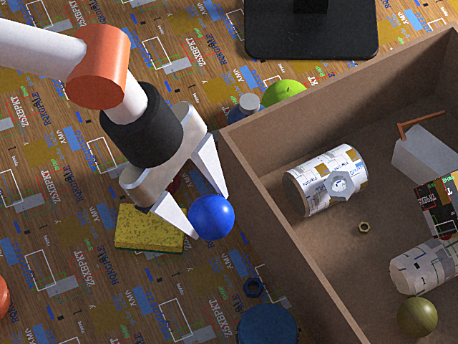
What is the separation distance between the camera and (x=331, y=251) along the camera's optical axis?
1683 millimetres

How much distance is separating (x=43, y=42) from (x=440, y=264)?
2.390 ft

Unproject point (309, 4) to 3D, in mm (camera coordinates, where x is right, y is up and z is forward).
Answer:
(132, 275, 1890)

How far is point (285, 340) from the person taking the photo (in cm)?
147.9

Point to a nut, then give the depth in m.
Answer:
[255, 282], 1.650 m

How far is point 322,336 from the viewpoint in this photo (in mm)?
1568

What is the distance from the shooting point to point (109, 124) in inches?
47.61

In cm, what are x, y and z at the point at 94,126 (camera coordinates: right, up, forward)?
(-21.1, 7.1, 179.8)

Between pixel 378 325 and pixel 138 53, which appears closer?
pixel 378 325

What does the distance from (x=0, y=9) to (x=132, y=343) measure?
0.648m

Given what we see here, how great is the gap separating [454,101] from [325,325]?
18.15 inches

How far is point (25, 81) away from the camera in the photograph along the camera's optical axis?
6.047 feet

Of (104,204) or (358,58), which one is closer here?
(104,204)

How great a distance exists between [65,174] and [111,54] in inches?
25.20

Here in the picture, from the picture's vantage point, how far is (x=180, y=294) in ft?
5.405

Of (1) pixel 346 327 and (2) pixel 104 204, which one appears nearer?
(1) pixel 346 327

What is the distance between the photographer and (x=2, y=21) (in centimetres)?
111.4

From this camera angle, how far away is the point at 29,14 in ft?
6.284
